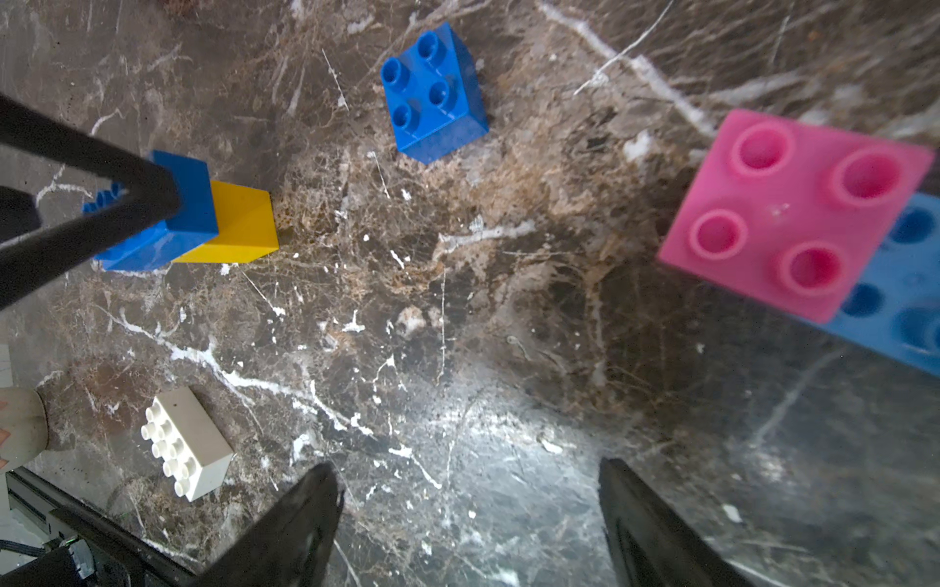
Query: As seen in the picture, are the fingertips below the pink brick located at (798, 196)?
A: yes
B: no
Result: A
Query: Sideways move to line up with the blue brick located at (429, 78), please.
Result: left by 1.5 cm
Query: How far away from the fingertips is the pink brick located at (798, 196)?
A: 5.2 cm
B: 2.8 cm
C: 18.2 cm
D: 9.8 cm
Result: D
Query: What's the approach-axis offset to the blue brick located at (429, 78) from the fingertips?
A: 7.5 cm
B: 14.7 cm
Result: A
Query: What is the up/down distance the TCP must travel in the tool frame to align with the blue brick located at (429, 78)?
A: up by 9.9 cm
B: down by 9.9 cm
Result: A
